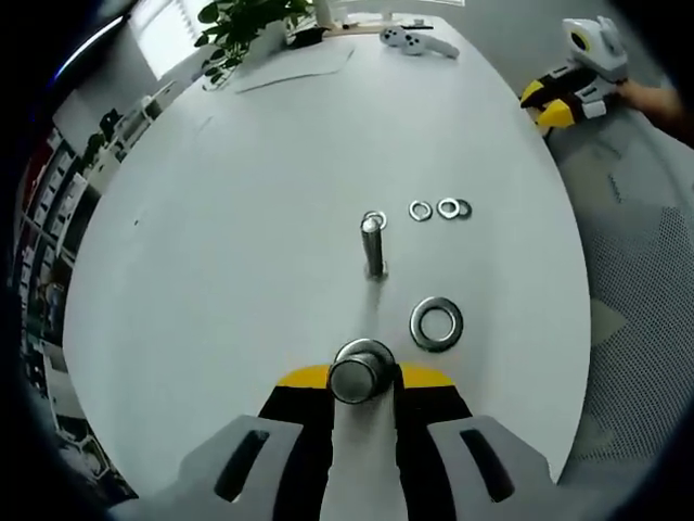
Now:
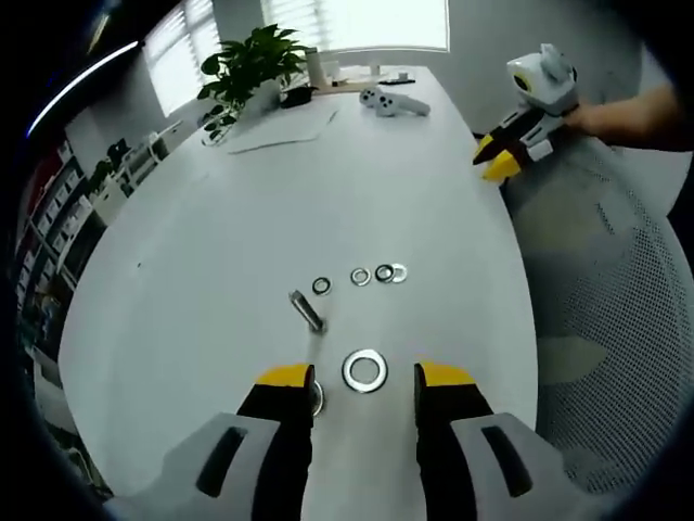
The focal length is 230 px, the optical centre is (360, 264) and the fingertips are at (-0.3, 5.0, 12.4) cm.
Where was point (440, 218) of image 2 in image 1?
[494, 157]
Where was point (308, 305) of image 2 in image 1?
[379, 241]
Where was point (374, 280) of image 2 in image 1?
[436, 216]
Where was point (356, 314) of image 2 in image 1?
[420, 255]
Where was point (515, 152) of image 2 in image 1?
[570, 104]
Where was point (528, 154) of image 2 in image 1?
[583, 110]
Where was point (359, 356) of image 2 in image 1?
[430, 305]
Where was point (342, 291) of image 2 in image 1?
[400, 228]
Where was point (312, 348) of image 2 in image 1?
[370, 298]
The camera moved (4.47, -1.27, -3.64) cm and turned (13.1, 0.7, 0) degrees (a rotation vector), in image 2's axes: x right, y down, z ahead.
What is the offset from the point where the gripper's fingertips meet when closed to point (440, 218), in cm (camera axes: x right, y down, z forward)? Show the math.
In image 1: (494, 157)
Lens distortion: too large to triangulate
Depth by eye ≈ 25.0 cm
Right of the camera ≈ 9.3 cm
Down from the camera ≈ -5.2 cm
From the fingertips = (right, down, depth) - fingertips = (9.3, -5.2, 25.0) - (-0.3, 5.0, 12.4) = (9.6, -10.2, 12.6) cm
If I closed now, would that point be between the fingertips? no
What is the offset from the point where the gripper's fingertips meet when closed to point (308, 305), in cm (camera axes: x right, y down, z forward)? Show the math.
In image 1: (379, 241)
Lens distortion: small
With the camera's turn undone = (379, 241) rotated by (-13.1, -0.7, 0) degrees = (376, 294)
Disparity in x = 376 - 308 = 68 px
Pixels from centre = 376 - 360 = 16 px
Depth = (focal length × move right - pixels from centre × move ahead) / disparity = (230 × 4.47 - 16 × (-3.64)) / 68 = (1028.1 - (-58.24)) / 68 = 1086.34 / 68 = 16.0 cm
Right of the camera ≈ -3.7 cm
Down from the camera ≈ 3.0 cm
From the fingertips = (right, down, depth) - fingertips = (-3.7, 3.0, 16.0) - (-0.3, 5.0, 12.4) = (-3.4, -2.0, 3.6) cm
If I closed now, would that point be between the fingertips? no
